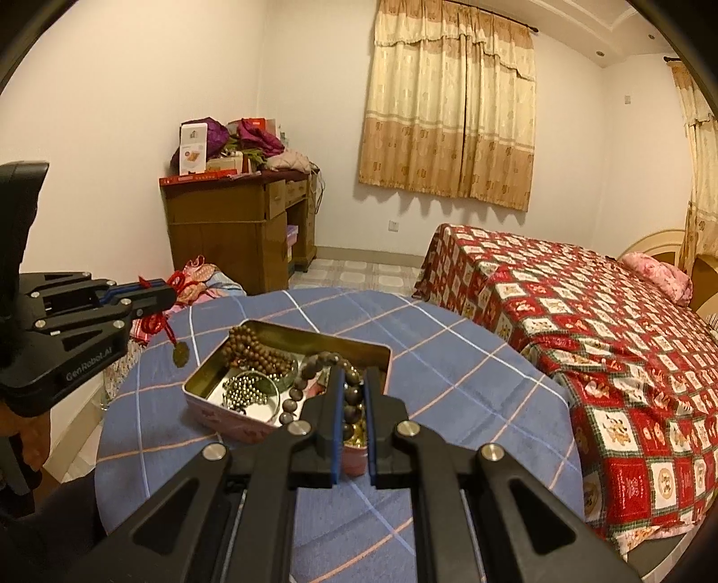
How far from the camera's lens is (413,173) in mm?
1959

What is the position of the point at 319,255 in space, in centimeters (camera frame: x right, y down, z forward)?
(-28.0, -45.0, 243.0)

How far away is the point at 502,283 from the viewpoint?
2.223 feet

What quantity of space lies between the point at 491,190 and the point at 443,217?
49.4cm

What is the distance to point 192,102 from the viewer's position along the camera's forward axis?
1.040m

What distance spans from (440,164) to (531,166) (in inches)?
33.68

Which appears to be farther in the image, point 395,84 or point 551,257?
point 395,84

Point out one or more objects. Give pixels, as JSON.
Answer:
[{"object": "silver bead chain", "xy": [247, 390]}, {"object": "open metal tin", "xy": [198, 395]}, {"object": "dark bead bracelet", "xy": [310, 372]}, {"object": "round pendant", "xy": [181, 354]}]

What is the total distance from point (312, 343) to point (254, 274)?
3.402ft

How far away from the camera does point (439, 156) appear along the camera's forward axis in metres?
1.863

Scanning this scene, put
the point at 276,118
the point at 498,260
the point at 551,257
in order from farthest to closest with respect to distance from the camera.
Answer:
the point at 276,118 > the point at 551,257 > the point at 498,260

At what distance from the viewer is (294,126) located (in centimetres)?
189.3

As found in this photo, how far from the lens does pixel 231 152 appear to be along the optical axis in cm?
119.1

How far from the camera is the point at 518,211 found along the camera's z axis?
203.1 centimetres

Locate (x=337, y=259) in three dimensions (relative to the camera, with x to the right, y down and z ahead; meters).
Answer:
(-0.119, -0.410, 2.445)

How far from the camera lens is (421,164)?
6.313 ft

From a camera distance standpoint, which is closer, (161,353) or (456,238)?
(161,353)

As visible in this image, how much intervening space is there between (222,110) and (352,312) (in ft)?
5.992
